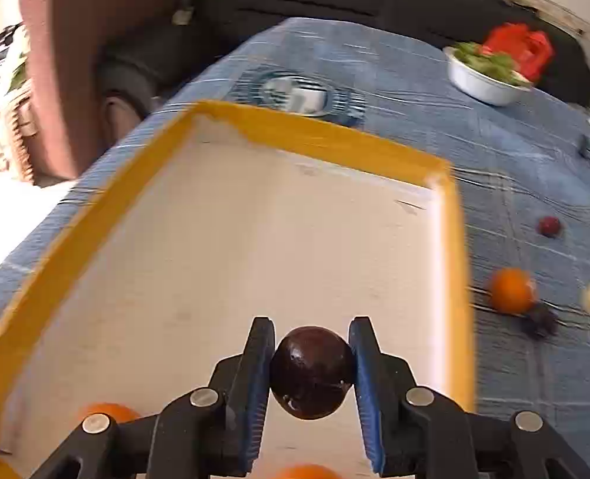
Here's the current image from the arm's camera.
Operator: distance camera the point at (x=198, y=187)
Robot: Close to 27.5 centimetres.
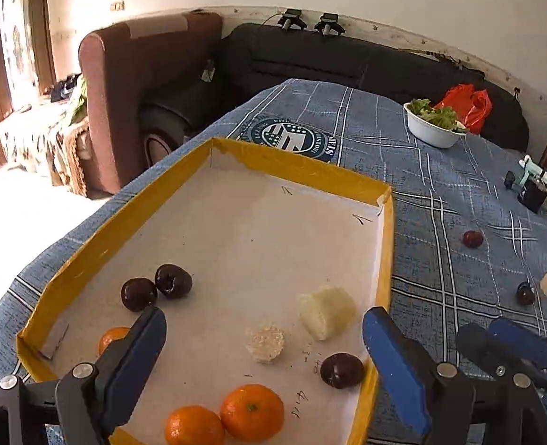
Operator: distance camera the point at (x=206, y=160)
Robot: Close to 35.3 centimetres.
